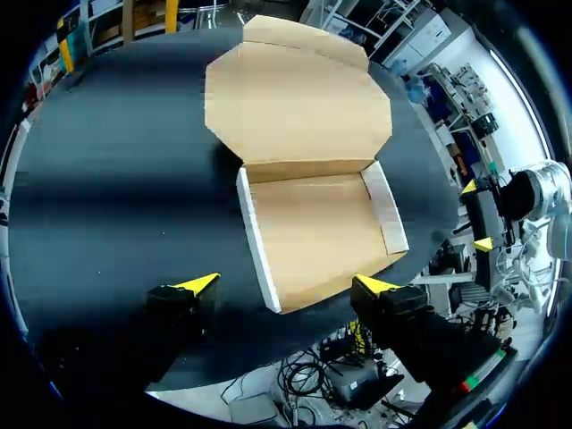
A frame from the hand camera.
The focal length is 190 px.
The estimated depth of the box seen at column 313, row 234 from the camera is 9 in.
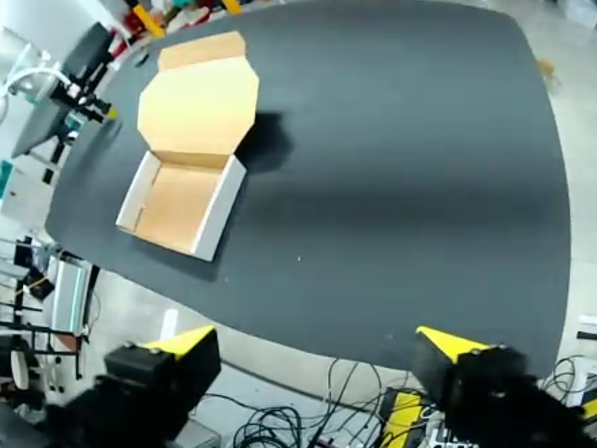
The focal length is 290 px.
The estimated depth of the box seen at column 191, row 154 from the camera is 16 in.
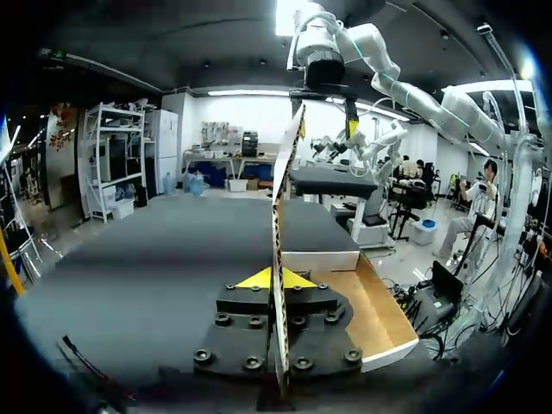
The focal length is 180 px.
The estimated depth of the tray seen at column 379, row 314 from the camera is 7 in.
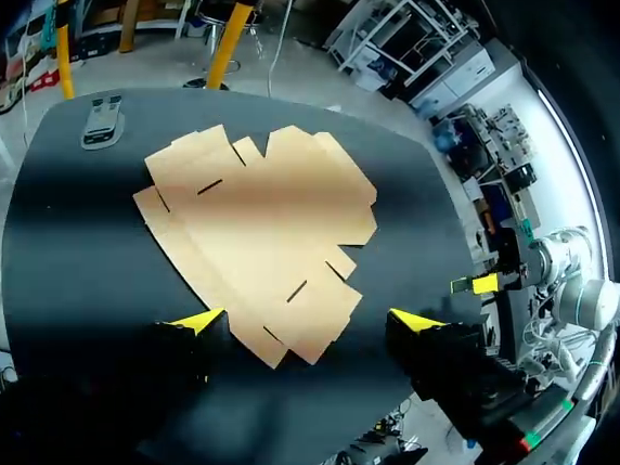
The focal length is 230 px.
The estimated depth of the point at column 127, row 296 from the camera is 8 in.
